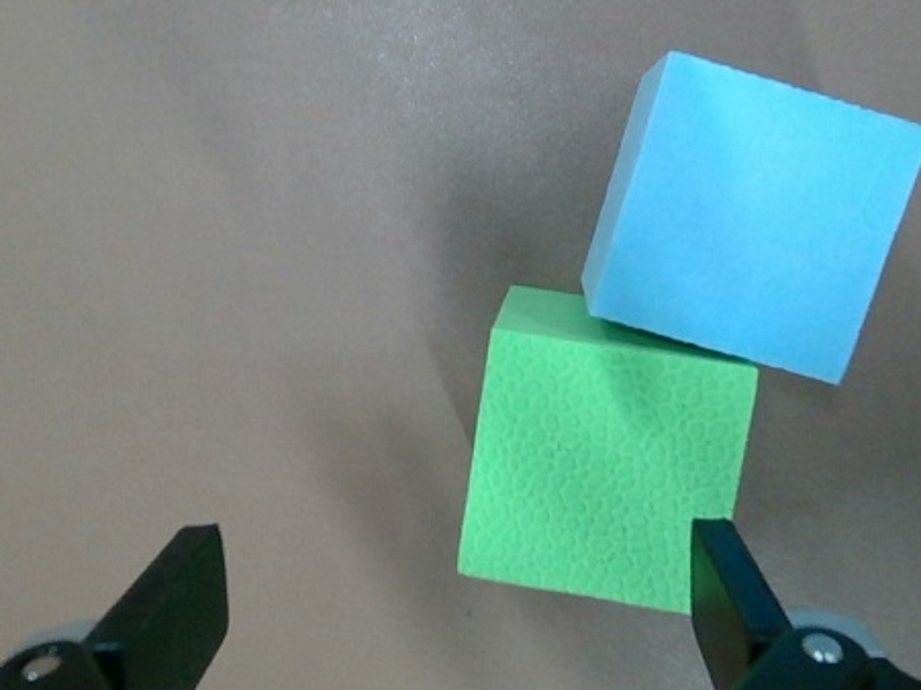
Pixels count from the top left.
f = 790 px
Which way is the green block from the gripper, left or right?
right

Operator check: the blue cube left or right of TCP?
right

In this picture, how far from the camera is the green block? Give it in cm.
18

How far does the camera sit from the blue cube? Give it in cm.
17

